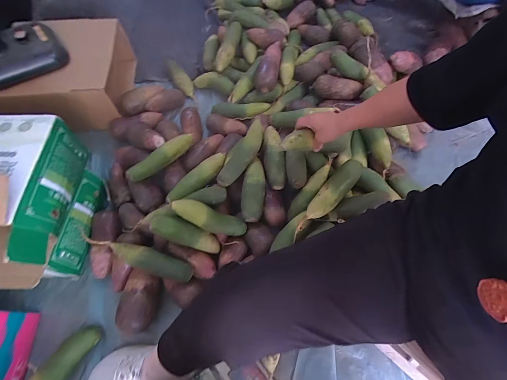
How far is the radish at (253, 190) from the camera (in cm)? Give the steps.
Opposite edges: (257, 157), (250, 222)
Physical size ≈ 17.6 cm
Size in the image = √((257 − 250)² + (222 − 157)²) = 65 px
Focal length ≈ 260 px
Distance = focal length × physical size ÷ size in the image = 260 × 17.6 ÷ 65 = 70.4 cm
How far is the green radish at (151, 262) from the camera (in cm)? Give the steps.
Opposite edges: (110, 245), (193, 275)
Physical size ≈ 21.1 cm
Size in the image = √((193 − 110)² + (275 − 245)²) = 88 px
Distance = focal length × physical size ÷ size in the image = 260 × 21.1 ÷ 88 = 62.3 cm
